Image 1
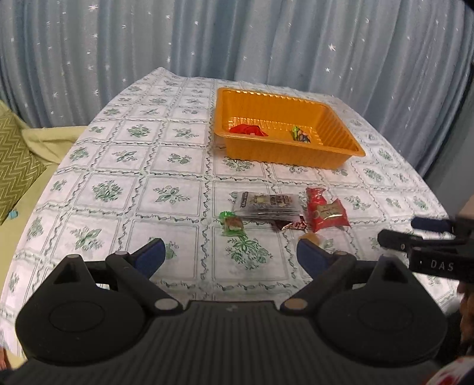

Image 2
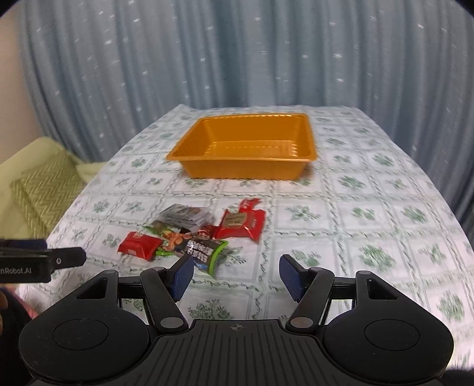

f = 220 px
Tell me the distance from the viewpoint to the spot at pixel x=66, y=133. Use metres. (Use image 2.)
around 1.03m

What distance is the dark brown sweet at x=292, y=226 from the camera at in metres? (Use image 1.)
around 0.27m

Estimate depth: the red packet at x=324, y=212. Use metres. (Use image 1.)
around 0.28m

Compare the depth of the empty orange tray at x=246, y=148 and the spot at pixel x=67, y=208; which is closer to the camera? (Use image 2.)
the empty orange tray at x=246, y=148

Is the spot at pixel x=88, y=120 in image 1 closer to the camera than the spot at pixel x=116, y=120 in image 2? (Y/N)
Y

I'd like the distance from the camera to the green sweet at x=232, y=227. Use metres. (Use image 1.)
around 0.26m

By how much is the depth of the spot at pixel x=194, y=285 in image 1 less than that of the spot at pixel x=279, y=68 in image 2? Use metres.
0.52m

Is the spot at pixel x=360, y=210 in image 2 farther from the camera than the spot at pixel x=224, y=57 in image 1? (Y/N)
N

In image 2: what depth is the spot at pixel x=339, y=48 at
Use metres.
around 0.62m

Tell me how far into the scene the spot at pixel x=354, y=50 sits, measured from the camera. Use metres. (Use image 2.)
around 0.60m

